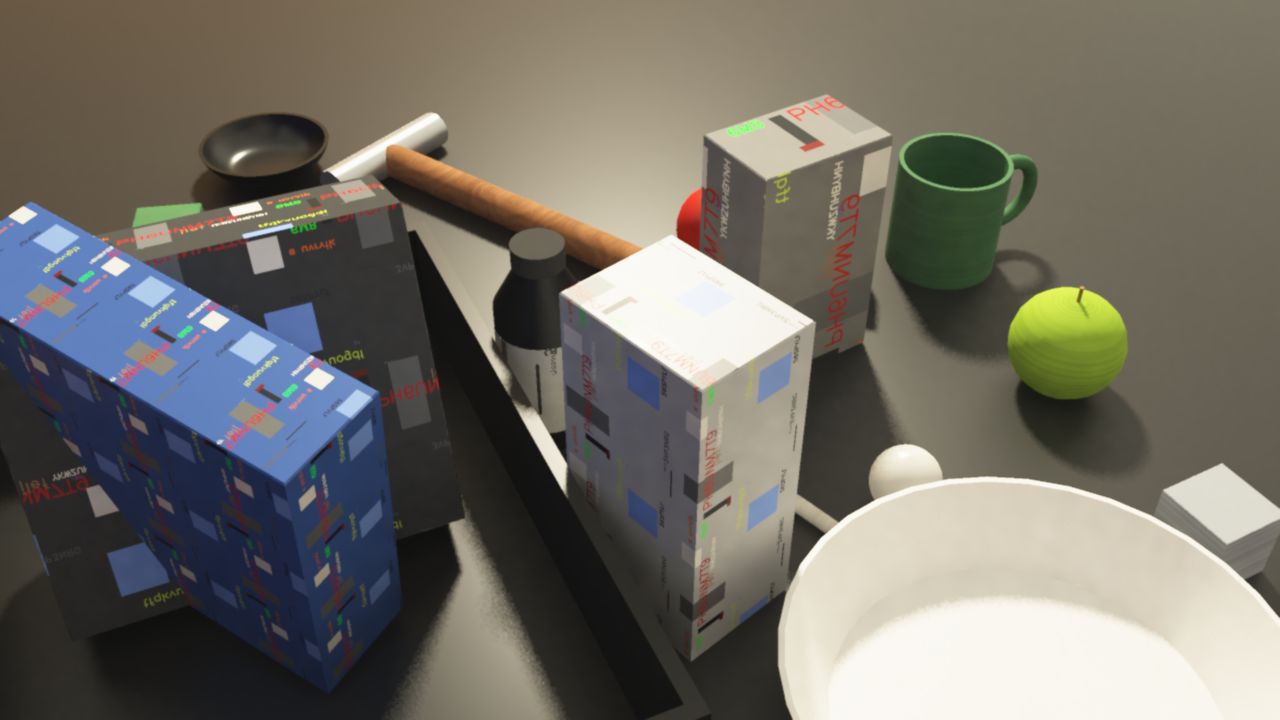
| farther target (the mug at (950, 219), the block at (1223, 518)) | mug |
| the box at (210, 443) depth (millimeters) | 501 |
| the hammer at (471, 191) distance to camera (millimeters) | 929 |
